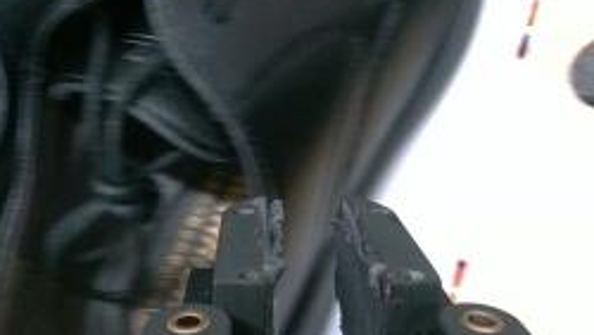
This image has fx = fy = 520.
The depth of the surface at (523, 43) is 35.7 cm.
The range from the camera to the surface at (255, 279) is 7.9 cm.
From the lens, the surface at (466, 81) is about 36.5 cm away.
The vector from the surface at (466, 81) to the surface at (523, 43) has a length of 4.2 cm.
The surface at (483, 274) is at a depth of 33.7 cm.
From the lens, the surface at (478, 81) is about 36.3 cm away.
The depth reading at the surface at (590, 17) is 34.7 cm.
